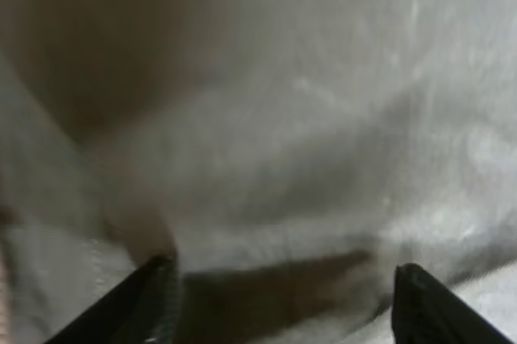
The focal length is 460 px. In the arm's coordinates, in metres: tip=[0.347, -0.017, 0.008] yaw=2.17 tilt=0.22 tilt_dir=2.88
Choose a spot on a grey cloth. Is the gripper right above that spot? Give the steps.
Grey cloth: at (335, 68)
Where the gripper would land: (273, 237)
Error right in the image ≈ 0.014 m
Error up in the image ≈ 0.041 m
Image right, in the arm's axes = (cos(yaw), sin(yaw)) = (cos(2.17), sin(2.17)) = (-0.564, 0.826)
Image up, in the arm's axes = (-sin(yaw), cos(yaw)) = (-0.826, -0.564)
Move = error right · image right + error up · image up = 0.014 · (-0.564, 0.826) + 0.041 · (-0.826, -0.564) = (-0.042, -0.012) m
Target = tip + move = (0.347, -0.017) + (-0.042, -0.012) = (0.305, -0.029) m
Distance to move = √((-0.042)² + (-0.012)²) = 0.044 m
Lined up (within 0.02 m)? 0.044 ≥ 0.02, so no
